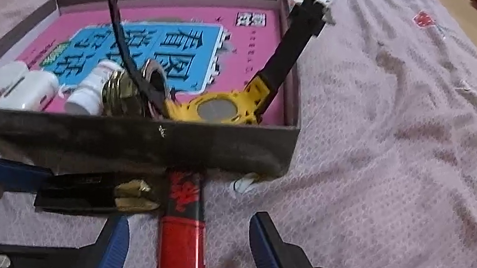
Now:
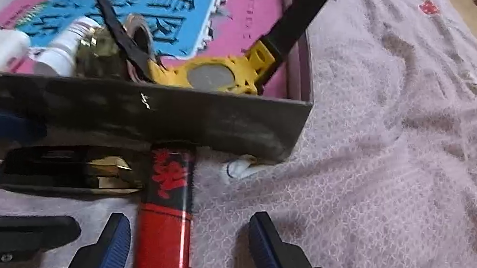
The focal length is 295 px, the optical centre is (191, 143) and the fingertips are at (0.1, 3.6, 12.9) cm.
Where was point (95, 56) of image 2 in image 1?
[119, 97]
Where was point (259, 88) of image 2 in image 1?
[258, 117]
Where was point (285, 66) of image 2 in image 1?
[283, 94]
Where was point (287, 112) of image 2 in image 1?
[281, 136]
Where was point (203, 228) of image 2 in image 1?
[215, 235]
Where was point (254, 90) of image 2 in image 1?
[254, 119]
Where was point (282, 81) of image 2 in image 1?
[279, 108]
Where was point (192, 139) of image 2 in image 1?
[204, 162]
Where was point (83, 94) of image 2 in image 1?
[108, 127]
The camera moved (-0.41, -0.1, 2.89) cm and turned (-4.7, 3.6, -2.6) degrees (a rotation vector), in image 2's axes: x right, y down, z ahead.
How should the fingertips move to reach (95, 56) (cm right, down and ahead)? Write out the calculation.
Same point in image 1: (119, 97)
Lens distortion: too large to triangulate
Depth by eye ≈ 13.2 cm
Right of the camera ≈ -4.6 cm
Down from the camera ≈ -4.2 cm
From the fingertips = (right, down, depth) − fingertips = (-4.6, -4.2, 13.2) − (0.1, 3.6, 12.9) = (-4.7, -7.8, 0.3) cm
Would closing now pinch that exact spot? no
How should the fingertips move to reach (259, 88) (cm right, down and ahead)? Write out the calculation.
Same point in image 1: (258, 117)
Lens distortion: small
Without the rotation = (258, 117) rotated by (4.7, -3.6, 2.6) degrees = (241, 96)
Parallax in x = 241 − 259 = -18 px
Pixels from centre = 241 − 191 = 50 px
Depth = (focal length × move right − pixels from centre × move ahead) ÷ parallax = (295 × (-0.41) − 50 × 2.89) ÷ (-18) = (-120.95 − 144.5) ÷ (-18) = -265.45 ÷ (-18) = 14.7 cm
Right of the camera ≈ 3.5 cm
Down from the camera ≈ -2.9 cm
From the fingertips = (right, down, depth) − fingertips = (3.5, -2.9, 14.7) − (0.1, 3.6, 12.9) = (3.4, -6.5, 1.8) cm
Would closing now pinch that exact spot? no
